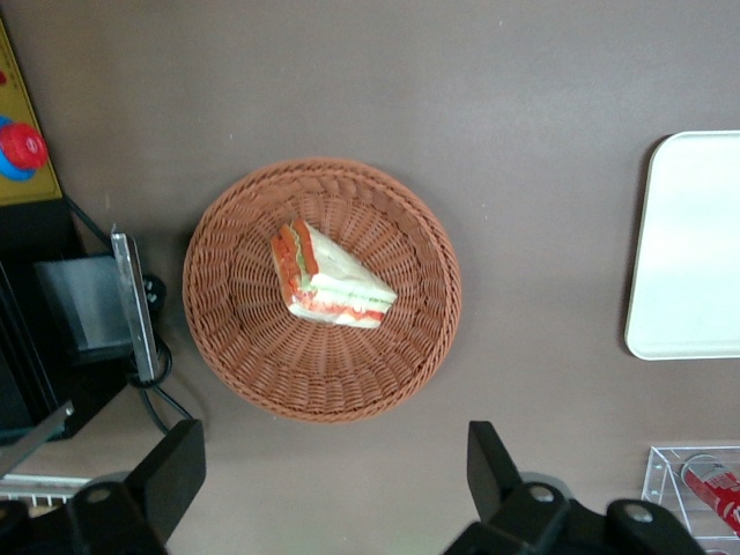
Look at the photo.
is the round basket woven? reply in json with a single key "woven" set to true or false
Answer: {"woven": true}
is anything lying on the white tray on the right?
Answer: no, it looks empty
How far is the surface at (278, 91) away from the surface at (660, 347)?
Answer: About 53.8 centimetres
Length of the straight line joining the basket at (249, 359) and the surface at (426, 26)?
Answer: About 40.7 centimetres
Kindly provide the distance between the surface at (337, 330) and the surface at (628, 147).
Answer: About 38.0 centimetres
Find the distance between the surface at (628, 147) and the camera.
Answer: About 48.4 centimetres
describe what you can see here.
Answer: a round wicker basket with a sandwich wedge in it sits on a plain grey-brown surface. there's a white tray to the right and a red can in a clear holder at the lower right. on the left there's some black equipment with cables and a red button on a yellow panel, and dark gripper parts show along the bottom edge.
